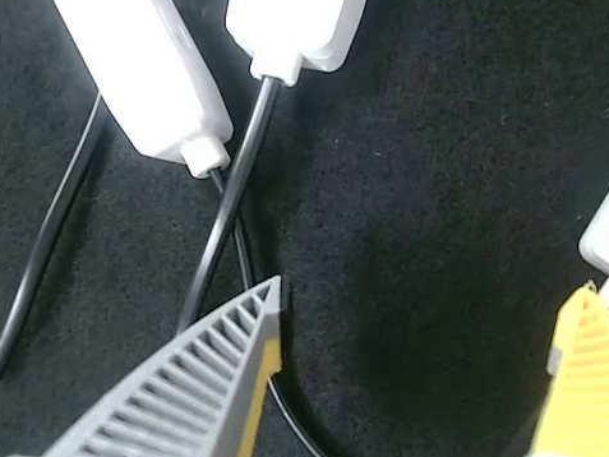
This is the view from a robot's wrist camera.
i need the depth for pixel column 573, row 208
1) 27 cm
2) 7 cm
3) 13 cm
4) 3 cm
3
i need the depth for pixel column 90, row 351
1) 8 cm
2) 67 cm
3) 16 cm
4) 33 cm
3
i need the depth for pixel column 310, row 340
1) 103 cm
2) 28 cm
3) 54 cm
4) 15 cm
4
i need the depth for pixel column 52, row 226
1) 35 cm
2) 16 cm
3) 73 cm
2
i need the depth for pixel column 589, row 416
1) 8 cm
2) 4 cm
1
